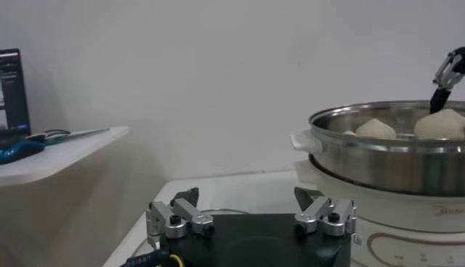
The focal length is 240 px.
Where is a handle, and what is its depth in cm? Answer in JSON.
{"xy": [306, 143], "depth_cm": 39.7}
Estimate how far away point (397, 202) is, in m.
0.306
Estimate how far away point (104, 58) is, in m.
0.712
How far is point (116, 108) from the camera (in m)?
0.750
